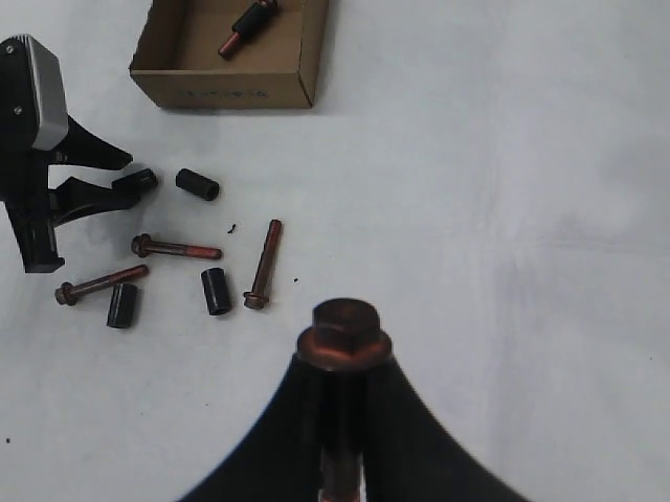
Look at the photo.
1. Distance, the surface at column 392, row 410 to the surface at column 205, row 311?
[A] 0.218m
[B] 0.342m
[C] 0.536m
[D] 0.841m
B
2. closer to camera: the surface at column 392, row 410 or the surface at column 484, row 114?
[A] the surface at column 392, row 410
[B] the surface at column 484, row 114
A
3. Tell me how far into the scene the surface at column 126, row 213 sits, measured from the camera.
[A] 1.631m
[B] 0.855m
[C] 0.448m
C
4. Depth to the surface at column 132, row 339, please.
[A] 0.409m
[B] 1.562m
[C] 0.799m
A
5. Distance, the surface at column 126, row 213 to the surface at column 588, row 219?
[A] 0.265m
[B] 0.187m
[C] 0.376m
C
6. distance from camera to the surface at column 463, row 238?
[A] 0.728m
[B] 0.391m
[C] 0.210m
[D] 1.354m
B
